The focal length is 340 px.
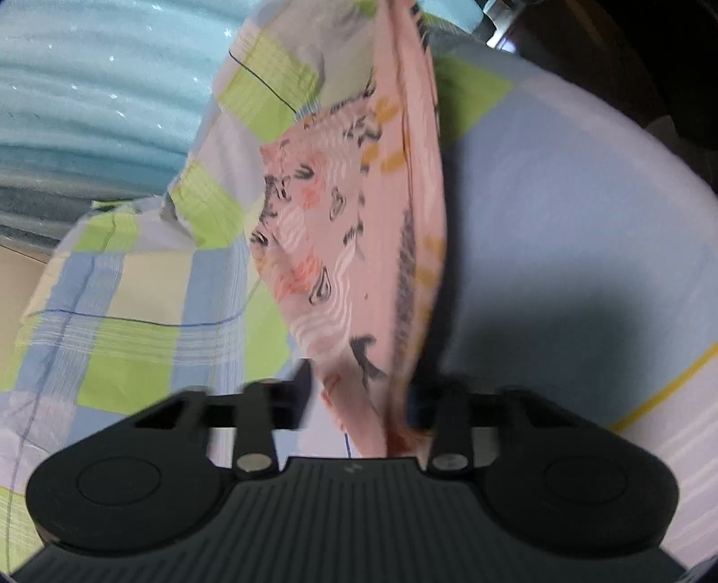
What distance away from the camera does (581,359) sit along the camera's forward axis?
0.113 meters

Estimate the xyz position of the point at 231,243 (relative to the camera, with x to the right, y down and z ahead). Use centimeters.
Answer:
(-24.9, -10.5, 64.6)

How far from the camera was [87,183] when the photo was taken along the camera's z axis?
62.1 cm

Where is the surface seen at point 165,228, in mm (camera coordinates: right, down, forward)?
(-395, -141, 618)

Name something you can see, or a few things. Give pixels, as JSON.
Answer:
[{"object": "wrinkled turquoise cover", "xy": [90, 90]}]

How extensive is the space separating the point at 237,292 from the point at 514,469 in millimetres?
569

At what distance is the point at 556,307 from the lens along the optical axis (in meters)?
0.128

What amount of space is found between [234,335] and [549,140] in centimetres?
50.0

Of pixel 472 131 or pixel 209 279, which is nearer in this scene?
pixel 472 131

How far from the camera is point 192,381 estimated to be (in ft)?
1.481

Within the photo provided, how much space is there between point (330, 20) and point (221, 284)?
0.503 metres

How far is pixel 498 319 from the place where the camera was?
0.502ft

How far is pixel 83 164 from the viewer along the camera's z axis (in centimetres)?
61.4

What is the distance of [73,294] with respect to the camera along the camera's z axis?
0.459 metres

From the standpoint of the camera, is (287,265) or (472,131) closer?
(472,131)

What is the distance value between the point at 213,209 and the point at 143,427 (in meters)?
0.631

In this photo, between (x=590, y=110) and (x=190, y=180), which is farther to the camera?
(x=190, y=180)

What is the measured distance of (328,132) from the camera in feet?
1.096
